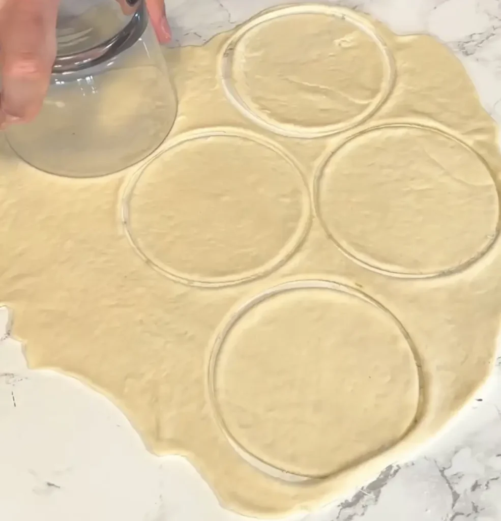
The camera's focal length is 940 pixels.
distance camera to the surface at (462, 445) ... 41 cm.
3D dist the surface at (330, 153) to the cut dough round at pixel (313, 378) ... 12 cm.
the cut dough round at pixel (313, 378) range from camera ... 42 cm.
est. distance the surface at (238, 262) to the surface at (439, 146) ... 12 cm.
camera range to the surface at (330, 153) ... 48 cm.
